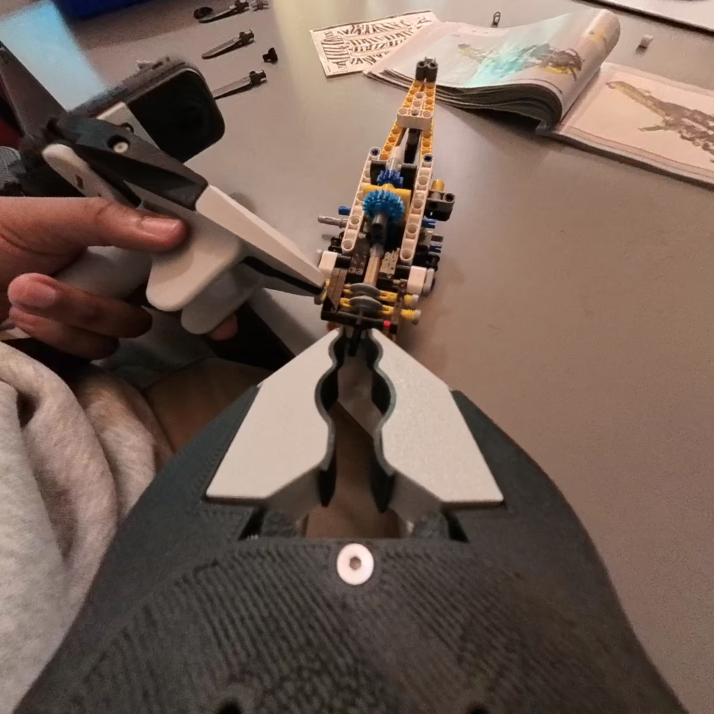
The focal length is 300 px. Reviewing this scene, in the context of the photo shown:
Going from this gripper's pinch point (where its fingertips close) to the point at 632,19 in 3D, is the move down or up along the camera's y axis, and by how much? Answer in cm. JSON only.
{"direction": "up", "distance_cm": 34.8}

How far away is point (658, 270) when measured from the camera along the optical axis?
193mm

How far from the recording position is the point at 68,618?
8.2 cm

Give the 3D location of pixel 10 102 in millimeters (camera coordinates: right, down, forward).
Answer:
(-576, -424, 499)

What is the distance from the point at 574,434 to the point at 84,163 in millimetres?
264

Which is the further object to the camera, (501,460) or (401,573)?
(501,460)

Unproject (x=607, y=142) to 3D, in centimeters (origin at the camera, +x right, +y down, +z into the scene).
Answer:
(20.1, -17.2, 24.0)

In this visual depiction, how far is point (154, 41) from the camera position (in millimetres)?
348

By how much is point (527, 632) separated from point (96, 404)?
7.40 inches

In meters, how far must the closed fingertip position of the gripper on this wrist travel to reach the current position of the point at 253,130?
0.245

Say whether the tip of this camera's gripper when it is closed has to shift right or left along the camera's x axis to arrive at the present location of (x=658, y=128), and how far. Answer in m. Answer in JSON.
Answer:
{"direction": "right", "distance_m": 0.245}

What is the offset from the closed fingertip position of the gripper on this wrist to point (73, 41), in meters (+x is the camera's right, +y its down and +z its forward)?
(-0.337, -0.361, 0.204)

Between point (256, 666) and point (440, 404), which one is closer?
point (256, 666)

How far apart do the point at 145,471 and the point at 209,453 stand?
0.097 m

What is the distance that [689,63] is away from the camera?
284 millimetres

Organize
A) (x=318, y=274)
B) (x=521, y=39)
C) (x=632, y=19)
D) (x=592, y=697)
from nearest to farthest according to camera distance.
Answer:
(x=592, y=697) → (x=318, y=274) → (x=521, y=39) → (x=632, y=19)

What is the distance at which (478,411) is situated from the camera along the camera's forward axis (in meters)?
0.086

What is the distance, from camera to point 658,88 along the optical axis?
26.6 cm

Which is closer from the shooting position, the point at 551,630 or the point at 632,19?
the point at 551,630

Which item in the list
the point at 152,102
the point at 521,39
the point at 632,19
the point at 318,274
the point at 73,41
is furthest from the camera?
the point at 73,41

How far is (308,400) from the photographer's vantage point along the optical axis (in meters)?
0.090

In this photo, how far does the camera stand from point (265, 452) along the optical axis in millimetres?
74

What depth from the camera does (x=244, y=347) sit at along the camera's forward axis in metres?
0.203

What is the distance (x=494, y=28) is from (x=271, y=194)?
31.3 cm

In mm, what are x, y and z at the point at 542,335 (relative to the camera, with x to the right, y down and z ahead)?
(111, -13, 179)

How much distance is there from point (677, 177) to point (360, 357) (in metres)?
0.277

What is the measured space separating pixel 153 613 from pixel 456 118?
0.356 m
